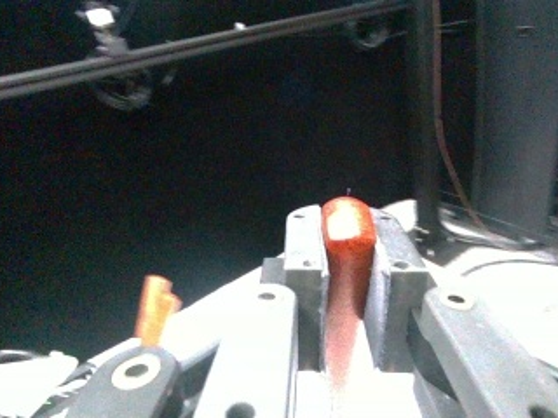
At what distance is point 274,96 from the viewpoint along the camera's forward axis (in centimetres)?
118.0

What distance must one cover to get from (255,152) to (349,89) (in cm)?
41.6

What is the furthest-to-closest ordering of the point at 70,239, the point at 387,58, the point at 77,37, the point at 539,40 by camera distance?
1. the point at 387,58
2. the point at 539,40
3. the point at 70,239
4. the point at 77,37

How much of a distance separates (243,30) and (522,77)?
93.8cm

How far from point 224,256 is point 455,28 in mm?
1128

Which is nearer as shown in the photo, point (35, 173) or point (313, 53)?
point (35, 173)

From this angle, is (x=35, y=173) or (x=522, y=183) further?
(x=522, y=183)

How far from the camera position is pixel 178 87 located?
1.027 m

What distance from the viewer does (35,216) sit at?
96.1cm

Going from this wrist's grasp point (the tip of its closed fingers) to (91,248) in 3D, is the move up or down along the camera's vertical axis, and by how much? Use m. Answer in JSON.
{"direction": "down", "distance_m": 0.100}

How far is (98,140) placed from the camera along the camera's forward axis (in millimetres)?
977

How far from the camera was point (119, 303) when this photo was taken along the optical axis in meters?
1.151

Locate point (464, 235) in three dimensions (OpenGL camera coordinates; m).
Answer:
(0.816, -0.119, -1.616)

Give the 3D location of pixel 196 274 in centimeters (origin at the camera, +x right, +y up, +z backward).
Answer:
(-26.6, -21.2, -124.6)

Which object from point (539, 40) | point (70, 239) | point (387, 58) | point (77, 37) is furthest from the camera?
point (387, 58)

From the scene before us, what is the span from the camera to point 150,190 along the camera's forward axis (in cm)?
108.6

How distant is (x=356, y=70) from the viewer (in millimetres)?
1304

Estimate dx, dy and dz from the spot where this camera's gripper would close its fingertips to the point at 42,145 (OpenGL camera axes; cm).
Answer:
(-56.9, 15.6, -80.8)

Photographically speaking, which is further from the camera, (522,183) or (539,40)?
(522,183)

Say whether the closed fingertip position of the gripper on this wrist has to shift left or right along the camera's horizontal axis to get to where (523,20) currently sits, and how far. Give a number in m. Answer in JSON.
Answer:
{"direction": "right", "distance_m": 0.765}

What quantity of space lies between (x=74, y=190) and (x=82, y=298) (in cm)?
31.5

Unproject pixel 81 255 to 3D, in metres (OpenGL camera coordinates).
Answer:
(-0.530, -0.124, -1.046)

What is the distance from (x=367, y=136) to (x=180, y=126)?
71.4 centimetres

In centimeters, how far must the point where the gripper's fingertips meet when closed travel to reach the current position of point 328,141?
127.2

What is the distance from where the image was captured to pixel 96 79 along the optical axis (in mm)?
875

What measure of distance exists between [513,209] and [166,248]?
1.298m

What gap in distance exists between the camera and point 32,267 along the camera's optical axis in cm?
99.4
